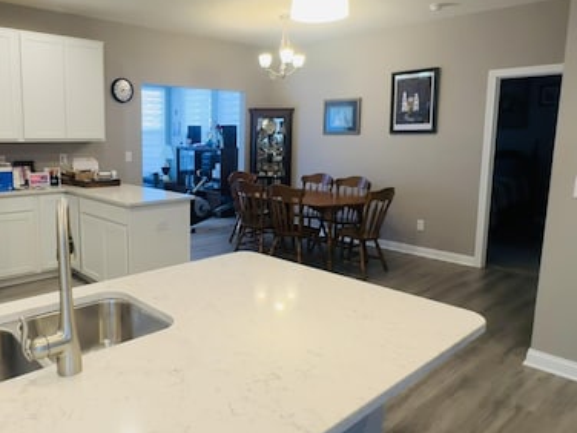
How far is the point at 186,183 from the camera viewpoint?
7562 mm

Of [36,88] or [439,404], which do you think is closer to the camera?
[439,404]

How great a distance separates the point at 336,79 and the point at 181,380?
5598mm

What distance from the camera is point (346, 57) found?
6028 millimetres

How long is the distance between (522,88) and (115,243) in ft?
21.3

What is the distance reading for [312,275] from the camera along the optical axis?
189 cm

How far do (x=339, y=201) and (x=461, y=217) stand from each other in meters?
1.47

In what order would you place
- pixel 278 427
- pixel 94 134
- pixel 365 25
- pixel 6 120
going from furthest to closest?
pixel 365 25, pixel 94 134, pixel 6 120, pixel 278 427

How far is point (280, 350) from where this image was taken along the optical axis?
1248mm

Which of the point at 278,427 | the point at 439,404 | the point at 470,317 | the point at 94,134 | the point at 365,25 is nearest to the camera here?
the point at 278,427

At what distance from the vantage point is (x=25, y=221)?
12.9ft

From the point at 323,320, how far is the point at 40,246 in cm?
357

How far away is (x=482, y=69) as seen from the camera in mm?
5095

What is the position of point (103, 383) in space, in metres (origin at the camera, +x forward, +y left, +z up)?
(1.01, 0.42, -0.38)

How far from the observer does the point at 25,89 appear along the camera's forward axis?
154 inches

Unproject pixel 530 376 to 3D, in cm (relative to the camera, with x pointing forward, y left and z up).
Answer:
(308, -140, -95)

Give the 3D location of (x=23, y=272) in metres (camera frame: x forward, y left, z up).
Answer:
(4.00, 2.49, -0.53)

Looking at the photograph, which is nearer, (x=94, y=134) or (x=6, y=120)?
(x=6, y=120)

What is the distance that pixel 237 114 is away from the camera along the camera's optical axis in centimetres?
707

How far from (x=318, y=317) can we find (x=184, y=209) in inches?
103

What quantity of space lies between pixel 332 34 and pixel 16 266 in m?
4.60

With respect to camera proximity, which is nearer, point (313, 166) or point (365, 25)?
point (365, 25)

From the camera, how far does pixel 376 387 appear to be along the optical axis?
111cm
